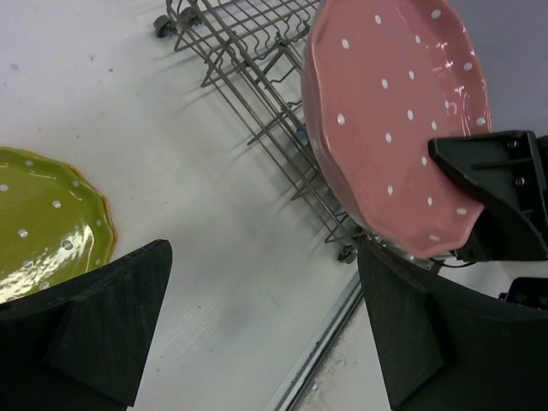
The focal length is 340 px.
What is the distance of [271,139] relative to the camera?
1.852ft

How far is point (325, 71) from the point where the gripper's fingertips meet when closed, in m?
0.107

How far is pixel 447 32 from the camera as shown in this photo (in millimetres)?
254

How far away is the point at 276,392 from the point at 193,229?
25.3 centimetres

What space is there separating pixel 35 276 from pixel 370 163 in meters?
0.340

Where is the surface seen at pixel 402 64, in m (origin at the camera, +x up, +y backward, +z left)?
(0.103, -0.235, -0.090)

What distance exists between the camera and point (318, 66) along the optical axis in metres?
0.181

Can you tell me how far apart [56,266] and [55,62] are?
0.266 metres

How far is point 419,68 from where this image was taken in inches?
9.75

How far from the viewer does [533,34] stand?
2.013 feet

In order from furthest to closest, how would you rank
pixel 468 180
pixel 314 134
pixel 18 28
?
1. pixel 18 28
2. pixel 468 180
3. pixel 314 134

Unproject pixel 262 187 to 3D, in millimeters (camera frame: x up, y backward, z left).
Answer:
(37, -539, 22)

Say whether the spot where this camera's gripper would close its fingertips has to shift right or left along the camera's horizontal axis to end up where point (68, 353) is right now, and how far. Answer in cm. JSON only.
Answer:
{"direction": "left", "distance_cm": 4.2}

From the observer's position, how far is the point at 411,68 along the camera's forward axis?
241 millimetres

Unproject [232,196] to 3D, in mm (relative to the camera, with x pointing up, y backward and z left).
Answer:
(20, -506, 66)

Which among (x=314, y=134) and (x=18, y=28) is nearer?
(x=314, y=134)

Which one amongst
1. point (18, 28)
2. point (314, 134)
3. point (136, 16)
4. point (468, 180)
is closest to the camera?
point (314, 134)

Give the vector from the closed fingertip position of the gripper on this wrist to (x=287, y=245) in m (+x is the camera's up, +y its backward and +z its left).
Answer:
(-0.040, -0.384, -0.023)

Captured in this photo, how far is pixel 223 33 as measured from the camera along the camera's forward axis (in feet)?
1.887

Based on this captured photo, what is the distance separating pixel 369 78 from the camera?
0.699ft

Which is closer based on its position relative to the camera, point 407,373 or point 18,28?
point 407,373

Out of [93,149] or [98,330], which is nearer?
[98,330]

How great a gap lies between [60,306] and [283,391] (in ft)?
1.507

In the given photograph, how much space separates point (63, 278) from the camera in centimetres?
34.8

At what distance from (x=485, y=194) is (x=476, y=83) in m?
0.090

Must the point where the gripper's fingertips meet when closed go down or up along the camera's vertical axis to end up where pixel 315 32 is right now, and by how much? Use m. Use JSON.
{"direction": "up", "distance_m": 0.111}

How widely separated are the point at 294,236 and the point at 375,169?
0.344m
